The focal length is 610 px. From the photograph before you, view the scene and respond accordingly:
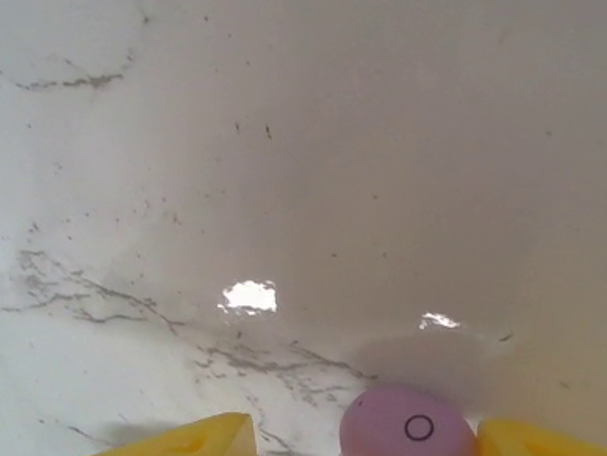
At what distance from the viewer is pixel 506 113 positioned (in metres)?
0.076

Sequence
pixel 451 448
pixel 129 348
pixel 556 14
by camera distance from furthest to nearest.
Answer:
pixel 129 348 → pixel 451 448 → pixel 556 14

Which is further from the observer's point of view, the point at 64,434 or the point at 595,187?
the point at 64,434

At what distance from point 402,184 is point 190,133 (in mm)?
33

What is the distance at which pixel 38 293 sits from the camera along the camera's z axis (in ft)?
0.383

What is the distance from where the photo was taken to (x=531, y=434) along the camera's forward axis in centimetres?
8.0

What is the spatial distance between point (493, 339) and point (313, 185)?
0.035 metres

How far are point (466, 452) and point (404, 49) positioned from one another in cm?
5.9

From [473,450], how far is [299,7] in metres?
0.069

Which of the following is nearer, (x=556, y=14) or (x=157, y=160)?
(x=556, y=14)

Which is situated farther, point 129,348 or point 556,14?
point 129,348

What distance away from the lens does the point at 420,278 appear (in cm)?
9.0

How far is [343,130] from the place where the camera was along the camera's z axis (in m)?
0.084

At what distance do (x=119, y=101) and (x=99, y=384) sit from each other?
57mm

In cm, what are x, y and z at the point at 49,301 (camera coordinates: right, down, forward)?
(-4.6, 1.3, 11.7)

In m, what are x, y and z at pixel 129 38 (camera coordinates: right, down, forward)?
(-0.025, -0.027, 0.090)

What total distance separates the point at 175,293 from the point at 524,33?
6.9 centimetres

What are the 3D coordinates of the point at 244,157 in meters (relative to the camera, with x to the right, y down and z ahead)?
(-0.008, -0.010, 0.091)

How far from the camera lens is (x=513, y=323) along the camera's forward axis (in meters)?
0.087

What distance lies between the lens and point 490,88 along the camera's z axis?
7.5 cm

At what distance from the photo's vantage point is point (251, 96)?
87mm

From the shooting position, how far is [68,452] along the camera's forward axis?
0.133 m

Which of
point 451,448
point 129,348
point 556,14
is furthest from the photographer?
point 129,348
